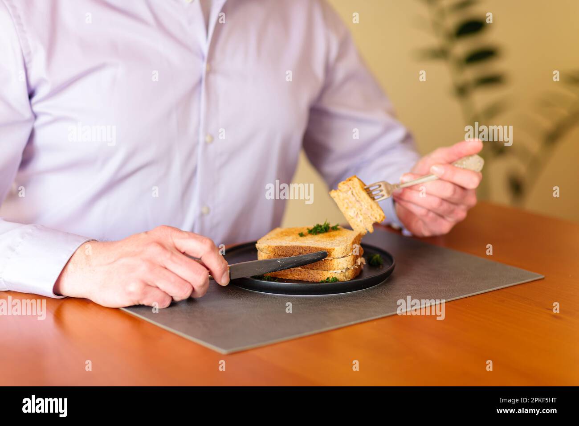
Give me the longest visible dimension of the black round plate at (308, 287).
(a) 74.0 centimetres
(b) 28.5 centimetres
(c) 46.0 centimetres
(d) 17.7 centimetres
(d)
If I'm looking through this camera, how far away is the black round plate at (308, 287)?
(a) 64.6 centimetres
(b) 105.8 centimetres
(b)
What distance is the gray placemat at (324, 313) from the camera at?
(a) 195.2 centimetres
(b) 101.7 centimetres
(b)
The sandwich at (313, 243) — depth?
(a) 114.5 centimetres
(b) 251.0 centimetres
(a)
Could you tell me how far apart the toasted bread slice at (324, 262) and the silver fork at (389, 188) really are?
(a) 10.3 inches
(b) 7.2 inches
(b)
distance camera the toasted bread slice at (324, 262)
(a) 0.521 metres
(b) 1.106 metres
(b)
